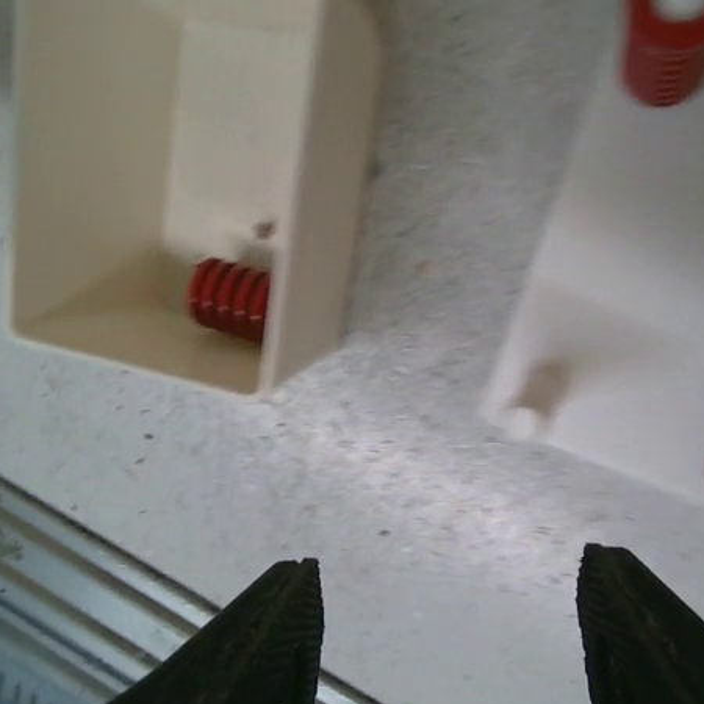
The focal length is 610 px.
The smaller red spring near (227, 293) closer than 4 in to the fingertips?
No

